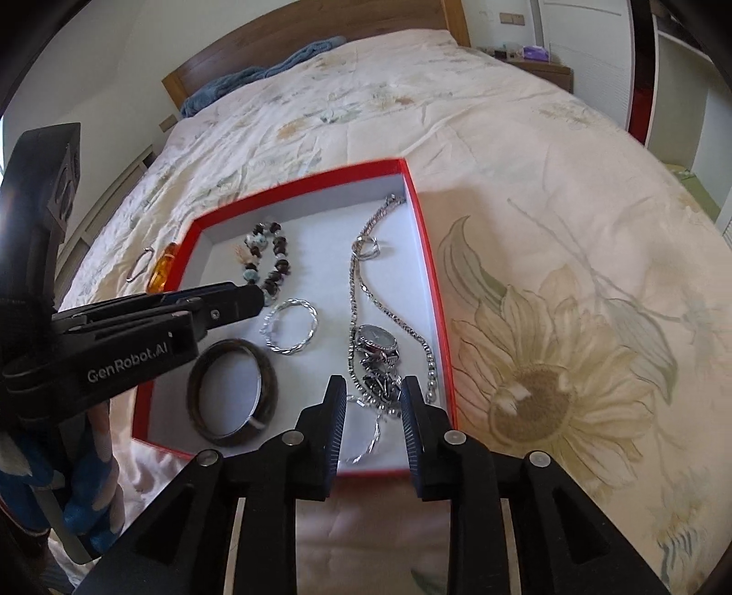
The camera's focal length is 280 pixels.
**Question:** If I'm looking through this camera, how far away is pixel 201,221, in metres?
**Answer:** 0.22 metres

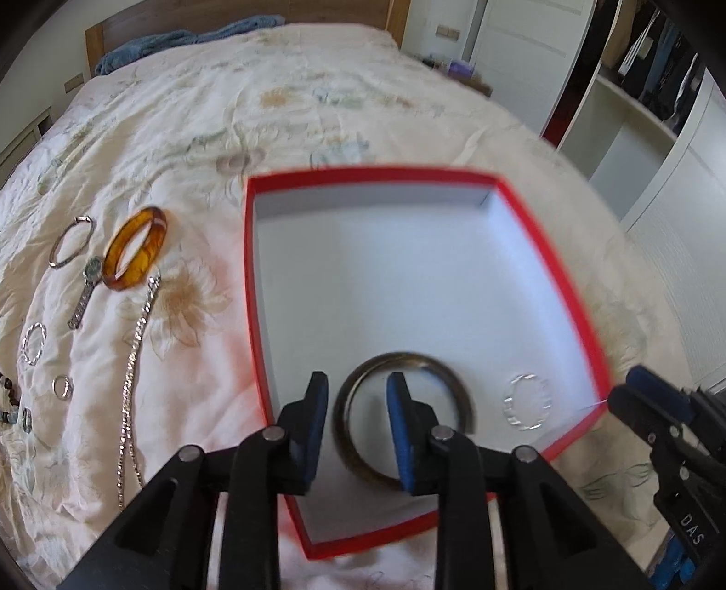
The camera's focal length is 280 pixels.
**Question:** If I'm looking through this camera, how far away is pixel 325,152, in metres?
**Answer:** 0.25 metres

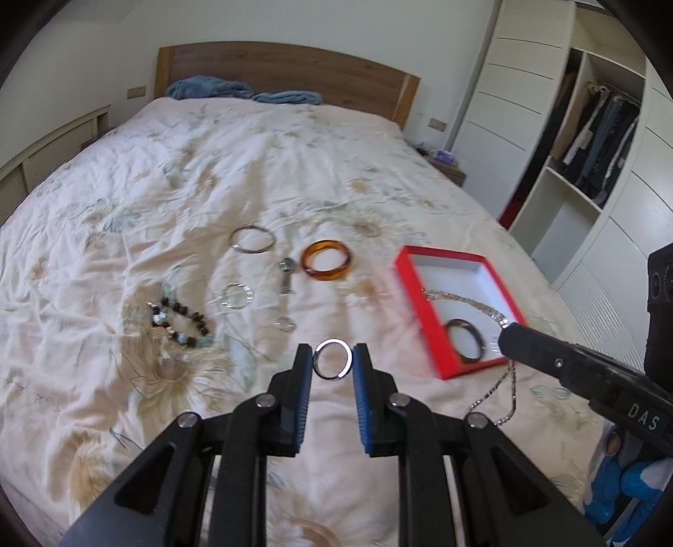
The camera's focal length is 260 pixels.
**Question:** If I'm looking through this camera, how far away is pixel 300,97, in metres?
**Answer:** 1.14 metres

